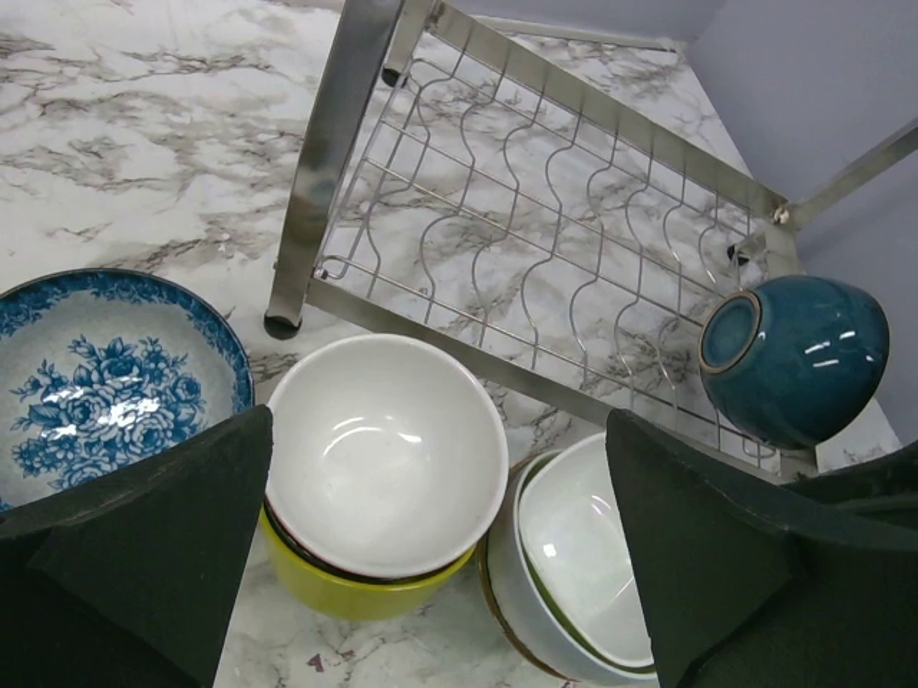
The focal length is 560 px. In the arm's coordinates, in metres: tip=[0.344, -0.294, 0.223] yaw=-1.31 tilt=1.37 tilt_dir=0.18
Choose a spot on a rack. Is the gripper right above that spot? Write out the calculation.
Rack: pixel (333, 159)
Where the gripper would land: (329, 520)
Gap right in the image ~ -0.032 m
Gap up in the image ~ 0.130 m
Image right, in the arm's axes = (cos(yaw), sin(yaw)) = (cos(-1.31), sin(-1.31)) = (0.258, -0.966)
Image up, in the arm's axes = (-sin(yaw), cos(yaw)) = (0.966, 0.258)
Move = gap right * image right + gap up * image up = -0.032 * (0.258, -0.966) + 0.130 * (0.966, 0.258) = (0.117, 0.064) m
Target = tip + move = (0.344, -0.294) + (0.117, 0.064) = (0.461, -0.230) m
Distance to move = sqrt(0.117**2 + 0.064**2) = 0.133 m
Lined up (within 0.02 m)? 0.133 >= 0.02, so no
